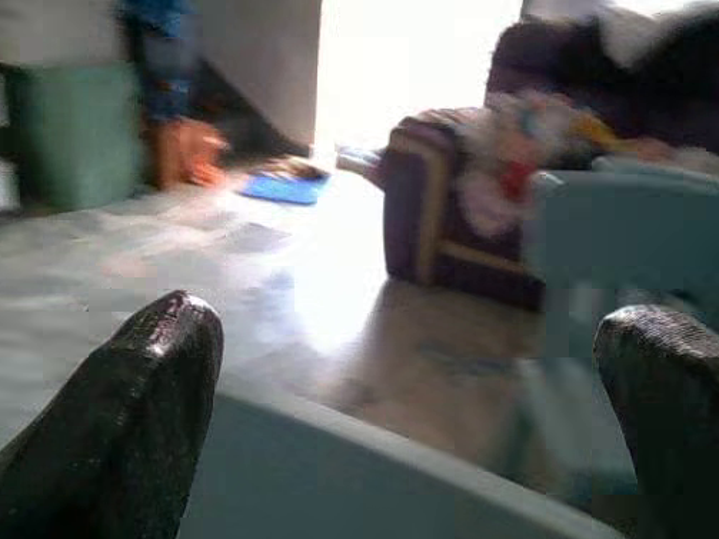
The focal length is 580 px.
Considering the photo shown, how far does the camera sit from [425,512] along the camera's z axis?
33.3 centimetres

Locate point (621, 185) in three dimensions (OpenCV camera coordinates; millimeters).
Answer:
(420, -136, 929)

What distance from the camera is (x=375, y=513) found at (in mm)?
345

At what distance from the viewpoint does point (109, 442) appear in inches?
2.46

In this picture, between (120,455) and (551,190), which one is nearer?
(120,455)

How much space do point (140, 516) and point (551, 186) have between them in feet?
3.087

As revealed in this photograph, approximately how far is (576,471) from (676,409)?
847 millimetres

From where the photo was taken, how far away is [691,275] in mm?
1002

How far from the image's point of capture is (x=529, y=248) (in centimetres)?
97.9

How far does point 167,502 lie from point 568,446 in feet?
2.963

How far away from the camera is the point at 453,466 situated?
342 millimetres

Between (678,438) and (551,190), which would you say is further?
(551,190)

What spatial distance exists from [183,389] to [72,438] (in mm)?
20

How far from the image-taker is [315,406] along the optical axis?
1.239 feet

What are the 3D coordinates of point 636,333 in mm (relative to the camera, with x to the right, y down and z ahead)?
(43, 10, 89)

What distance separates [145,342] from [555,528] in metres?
0.299

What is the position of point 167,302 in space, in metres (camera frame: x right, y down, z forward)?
(-0.033, 0.006, 0.099)

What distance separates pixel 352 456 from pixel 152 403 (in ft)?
0.961

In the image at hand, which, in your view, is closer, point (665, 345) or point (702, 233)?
point (665, 345)

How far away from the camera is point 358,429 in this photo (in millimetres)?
360

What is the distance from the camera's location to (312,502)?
36.0 cm
